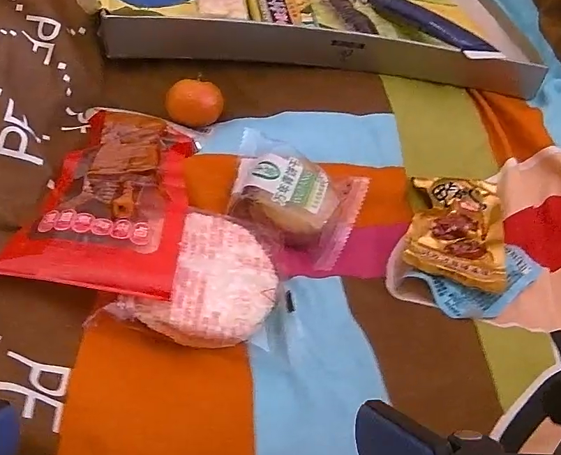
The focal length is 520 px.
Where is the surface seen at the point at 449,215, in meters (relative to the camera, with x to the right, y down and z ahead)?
(0.102, -0.009, 0.305)

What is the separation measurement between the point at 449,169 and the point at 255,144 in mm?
137

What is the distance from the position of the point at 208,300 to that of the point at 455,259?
14.8cm

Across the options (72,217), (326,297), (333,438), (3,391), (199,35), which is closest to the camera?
(3,391)

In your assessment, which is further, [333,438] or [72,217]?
[72,217]

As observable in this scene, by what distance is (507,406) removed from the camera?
0.222 metres

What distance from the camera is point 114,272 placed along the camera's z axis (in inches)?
8.01

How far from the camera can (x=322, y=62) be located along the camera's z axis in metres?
0.358

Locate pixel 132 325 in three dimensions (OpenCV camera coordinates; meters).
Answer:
(-0.062, 0.041, 0.210)

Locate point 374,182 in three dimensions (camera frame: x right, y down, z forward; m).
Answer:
(0.060, -0.029, 0.326)

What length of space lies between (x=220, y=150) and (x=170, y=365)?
0.468 ft

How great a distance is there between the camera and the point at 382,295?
0.894 feet

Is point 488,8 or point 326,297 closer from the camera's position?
point 326,297

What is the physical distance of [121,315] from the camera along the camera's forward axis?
0.206 meters

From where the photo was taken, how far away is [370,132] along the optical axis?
340 mm

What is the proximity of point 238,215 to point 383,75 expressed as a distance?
0.179 meters

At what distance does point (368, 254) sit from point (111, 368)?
0.164 m

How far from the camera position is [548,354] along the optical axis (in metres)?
0.243

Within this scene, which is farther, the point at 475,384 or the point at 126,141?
the point at 126,141

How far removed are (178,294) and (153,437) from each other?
0.208 feet

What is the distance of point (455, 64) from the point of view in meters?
0.366

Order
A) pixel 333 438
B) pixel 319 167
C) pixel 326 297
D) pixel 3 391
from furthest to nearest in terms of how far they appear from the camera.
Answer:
1. pixel 319 167
2. pixel 326 297
3. pixel 333 438
4. pixel 3 391

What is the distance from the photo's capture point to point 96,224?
0.218 m
